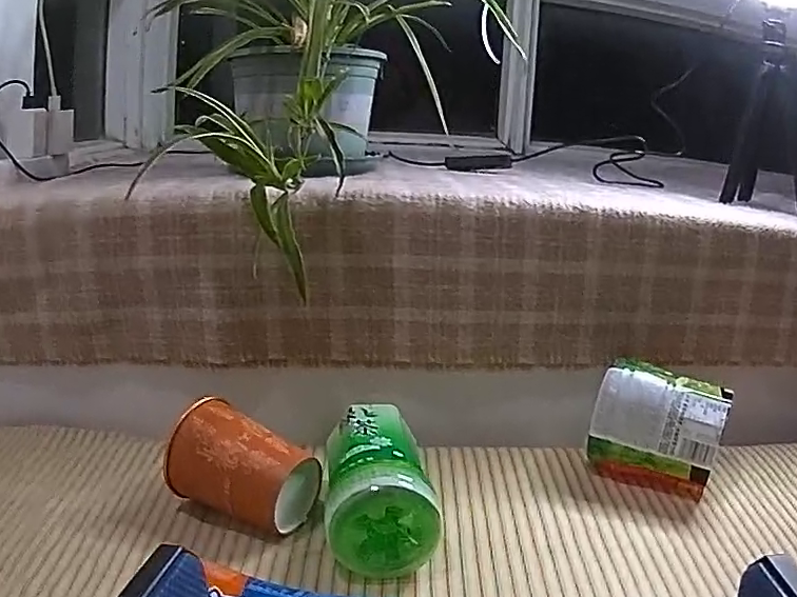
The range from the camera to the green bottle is thirty-four centimetres.
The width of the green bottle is six centimetres.
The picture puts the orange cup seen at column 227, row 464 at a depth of thirty-seven centimetres.
